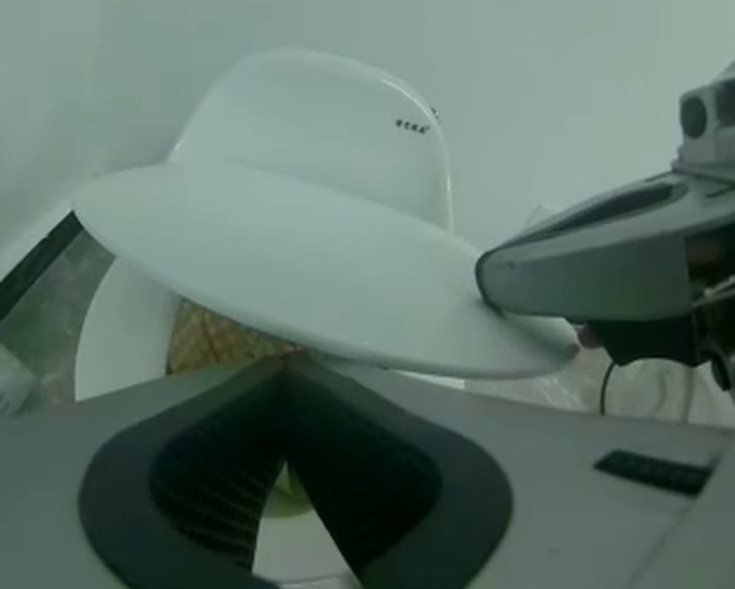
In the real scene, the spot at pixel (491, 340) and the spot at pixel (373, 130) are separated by 395 mm, point to point.
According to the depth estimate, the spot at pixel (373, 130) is 451 mm from the camera.
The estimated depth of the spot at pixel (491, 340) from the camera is 134 mm.
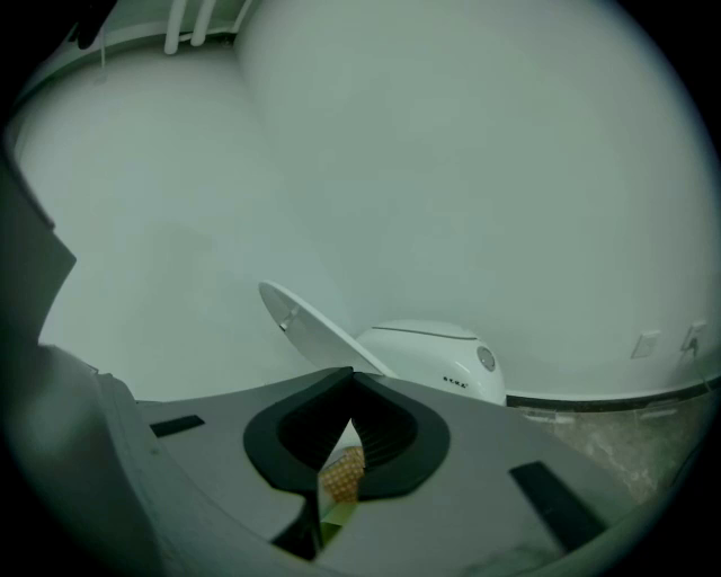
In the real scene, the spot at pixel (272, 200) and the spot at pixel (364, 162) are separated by 476 mm, point to point.
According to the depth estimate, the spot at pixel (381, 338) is 328 mm from the camera.
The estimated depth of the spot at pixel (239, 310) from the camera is 573 mm.
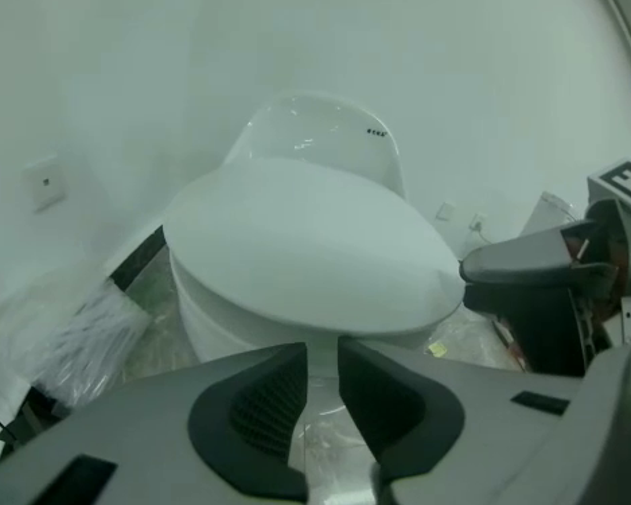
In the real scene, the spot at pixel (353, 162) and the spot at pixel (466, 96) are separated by 646 mm, point to point.
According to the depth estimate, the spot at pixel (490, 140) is 649 mm from the camera.
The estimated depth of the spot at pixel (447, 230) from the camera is 930 mm.
